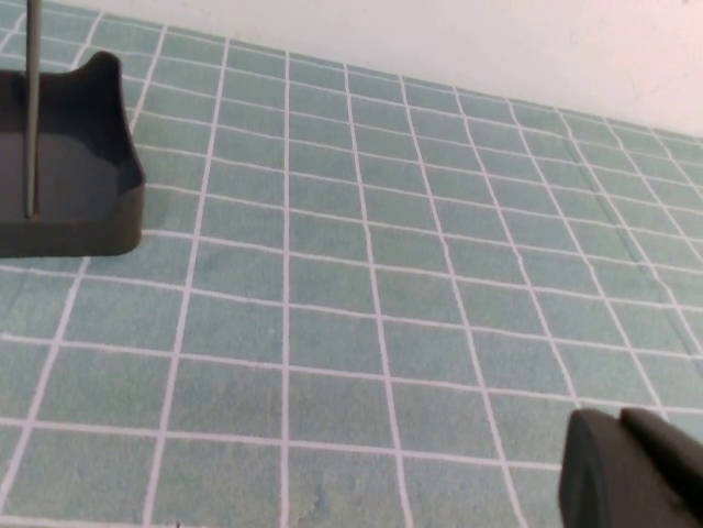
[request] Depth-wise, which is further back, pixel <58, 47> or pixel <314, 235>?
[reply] pixel <58, 47>
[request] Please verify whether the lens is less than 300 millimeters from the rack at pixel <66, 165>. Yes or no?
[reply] no
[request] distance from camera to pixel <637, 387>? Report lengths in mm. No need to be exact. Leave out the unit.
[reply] 357
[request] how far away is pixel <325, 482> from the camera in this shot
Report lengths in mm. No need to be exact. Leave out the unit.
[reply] 268
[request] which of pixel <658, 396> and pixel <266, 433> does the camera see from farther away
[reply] pixel <658, 396>
